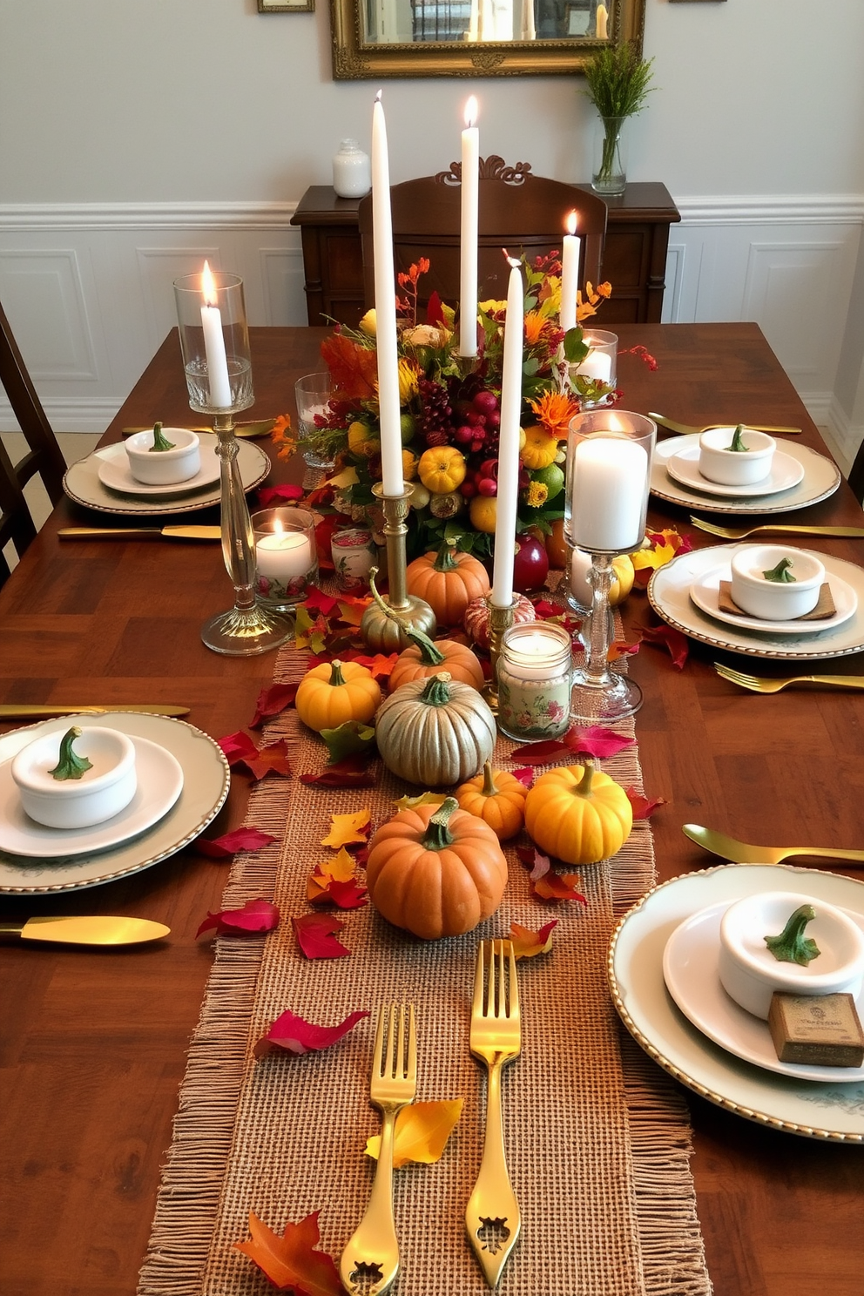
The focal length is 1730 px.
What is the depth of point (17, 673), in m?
1.636
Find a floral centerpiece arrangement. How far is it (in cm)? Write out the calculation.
Location: (459, 414)
Endpoints: (319, 504), (609, 294)
Span in pixels = sqrt((609 - 319)**2 + (504 - 294)**2) = 358 px
Real span ~ 34.9 cm
Depth = focal length * real span / span in pixels = 1730 * 34.9 / 358 = 168.7 cm
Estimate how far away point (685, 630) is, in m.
1.640
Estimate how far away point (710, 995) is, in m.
1.250
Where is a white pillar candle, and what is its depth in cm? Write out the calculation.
Location: (383, 305)
Endpoints: (380, 91), (391, 496)
Span in pixels = sqrt((391 - 380)**2 + (496 - 91)**2) = 405 px
Real span ~ 34.3 cm
Depth = focal length * real span / span in pixels = 1730 * 34.3 / 405 = 146.5 cm
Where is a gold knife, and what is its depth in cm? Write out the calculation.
Location: (138, 533)
Endpoints: (57, 533), (220, 533)
Span in pixels = 220 - 57 = 163 px
Real span ~ 17.7 cm
Depth = focal length * real span / span in pixels = 1730 * 17.7 / 163 = 187.9 cm
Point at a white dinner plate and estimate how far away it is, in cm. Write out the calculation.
Location: (154, 503)
Endpoints: (66, 493), (266, 475)
Span in pixels = sqrt((266 - 66)**2 + (493 - 475)**2) = 201 px
Real span ~ 22.6 cm
Depth = focal length * real span / span in pixels = 1730 * 22.6 / 201 = 194.5 cm
